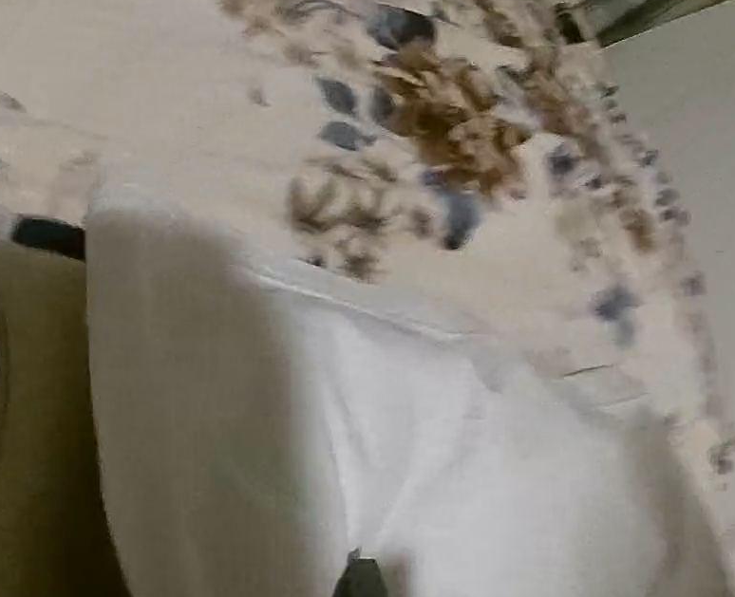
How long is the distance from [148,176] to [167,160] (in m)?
0.013

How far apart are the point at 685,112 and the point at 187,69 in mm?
1031

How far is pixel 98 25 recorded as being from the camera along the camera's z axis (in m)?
0.235

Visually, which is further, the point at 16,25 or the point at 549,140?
the point at 549,140

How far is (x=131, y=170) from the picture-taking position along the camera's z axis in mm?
216

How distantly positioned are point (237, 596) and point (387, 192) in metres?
0.252

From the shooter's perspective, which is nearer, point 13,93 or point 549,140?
point 13,93

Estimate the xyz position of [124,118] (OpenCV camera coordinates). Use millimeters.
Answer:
(-99, -81, 224)

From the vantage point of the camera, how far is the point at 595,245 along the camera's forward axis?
487 mm

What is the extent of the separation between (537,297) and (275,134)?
203mm

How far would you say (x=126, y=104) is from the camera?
0.227 m

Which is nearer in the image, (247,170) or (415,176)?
(247,170)

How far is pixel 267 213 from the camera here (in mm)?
253

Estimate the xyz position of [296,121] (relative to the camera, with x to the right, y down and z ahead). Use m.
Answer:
(-0.034, -0.093, 0.290)

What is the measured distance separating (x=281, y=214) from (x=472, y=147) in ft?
0.620

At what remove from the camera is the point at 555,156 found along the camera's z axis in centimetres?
49.7

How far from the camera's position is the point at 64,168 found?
197mm

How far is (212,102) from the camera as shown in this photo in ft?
0.847

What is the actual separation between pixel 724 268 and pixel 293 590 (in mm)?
936

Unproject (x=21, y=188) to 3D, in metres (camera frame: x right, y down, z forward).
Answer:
(-0.123, -0.047, 0.183)

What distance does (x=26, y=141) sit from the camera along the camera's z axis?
0.191m

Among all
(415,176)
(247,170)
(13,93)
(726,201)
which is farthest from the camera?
(726,201)

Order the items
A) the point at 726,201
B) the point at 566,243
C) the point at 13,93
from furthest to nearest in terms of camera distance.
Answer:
the point at 726,201, the point at 566,243, the point at 13,93
